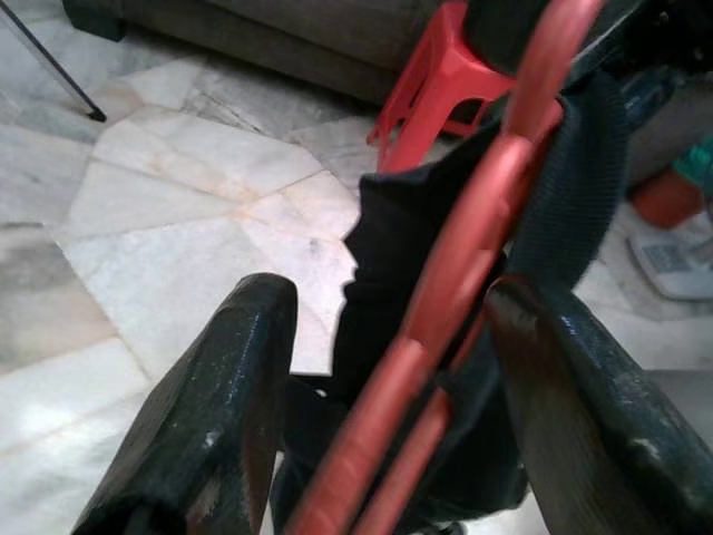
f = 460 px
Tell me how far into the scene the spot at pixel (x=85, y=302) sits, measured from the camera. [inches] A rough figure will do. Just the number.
32
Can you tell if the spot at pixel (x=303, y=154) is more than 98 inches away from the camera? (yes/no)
no
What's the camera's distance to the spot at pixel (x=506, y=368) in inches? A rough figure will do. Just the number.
4
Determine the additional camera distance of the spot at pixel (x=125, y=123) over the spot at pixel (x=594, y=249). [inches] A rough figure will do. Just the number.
36
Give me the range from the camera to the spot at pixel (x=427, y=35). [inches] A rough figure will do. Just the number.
42
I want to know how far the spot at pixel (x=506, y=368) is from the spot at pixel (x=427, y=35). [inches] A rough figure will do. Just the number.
44
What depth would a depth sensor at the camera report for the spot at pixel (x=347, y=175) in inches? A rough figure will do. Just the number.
47
